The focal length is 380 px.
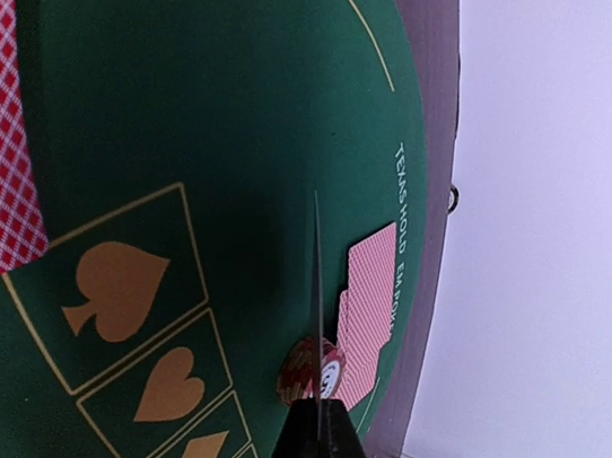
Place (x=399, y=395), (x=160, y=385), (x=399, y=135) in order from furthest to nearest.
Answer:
(x=399, y=395) > (x=399, y=135) > (x=160, y=385)

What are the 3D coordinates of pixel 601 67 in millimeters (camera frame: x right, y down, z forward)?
(282, -151, 266)

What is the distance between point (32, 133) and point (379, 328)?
0.230 m

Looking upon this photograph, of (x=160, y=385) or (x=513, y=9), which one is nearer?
(x=160, y=385)

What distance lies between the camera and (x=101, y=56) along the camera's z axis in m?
0.074

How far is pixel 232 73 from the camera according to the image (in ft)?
0.356

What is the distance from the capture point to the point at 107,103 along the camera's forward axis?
79 millimetres

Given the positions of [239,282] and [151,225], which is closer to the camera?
[151,225]

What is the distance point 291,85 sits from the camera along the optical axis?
13.2 cm

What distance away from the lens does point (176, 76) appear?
9.3cm

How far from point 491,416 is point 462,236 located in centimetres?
31.0

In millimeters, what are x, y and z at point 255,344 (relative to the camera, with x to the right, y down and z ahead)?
(-21, 47, 152)

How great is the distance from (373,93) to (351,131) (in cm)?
2.8

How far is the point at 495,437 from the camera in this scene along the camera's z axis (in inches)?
19.94

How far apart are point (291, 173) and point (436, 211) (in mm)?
234

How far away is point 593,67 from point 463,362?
41.3 cm

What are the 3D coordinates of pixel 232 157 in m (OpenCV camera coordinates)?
(-0.023, -0.022, 0.117)

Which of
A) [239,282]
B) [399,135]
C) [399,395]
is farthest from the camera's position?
[399,395]

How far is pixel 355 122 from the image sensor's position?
17.5cm

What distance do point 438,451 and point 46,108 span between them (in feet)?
2.455

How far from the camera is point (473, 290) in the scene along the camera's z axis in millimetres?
444

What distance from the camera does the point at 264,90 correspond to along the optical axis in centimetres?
12.2

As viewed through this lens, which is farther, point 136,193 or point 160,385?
point 160,385
